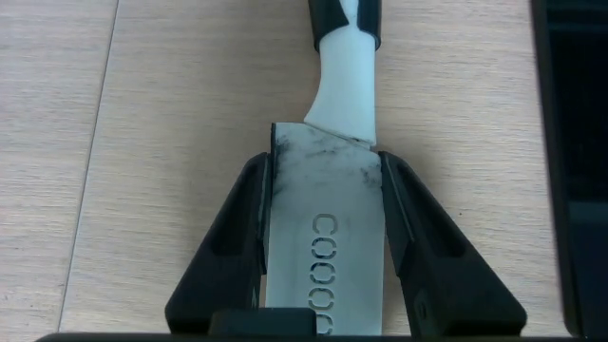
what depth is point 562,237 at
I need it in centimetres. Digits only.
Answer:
11.6
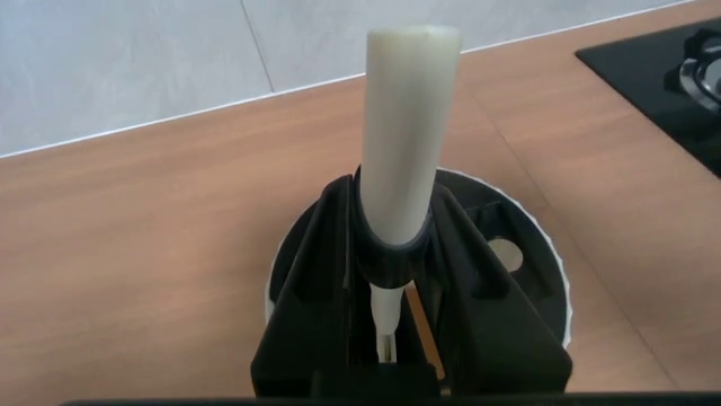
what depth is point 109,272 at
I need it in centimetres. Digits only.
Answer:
41.7
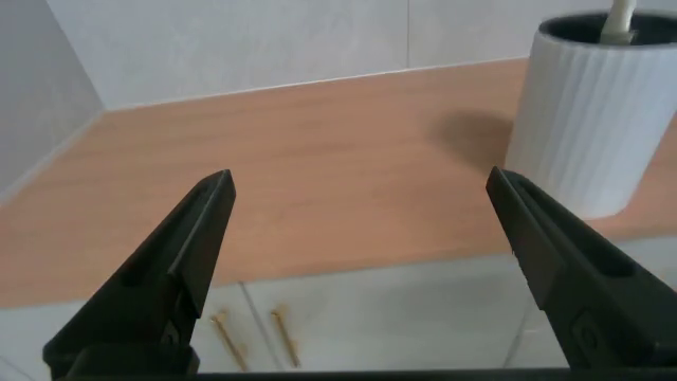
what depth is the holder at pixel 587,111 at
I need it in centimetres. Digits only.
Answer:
33.9
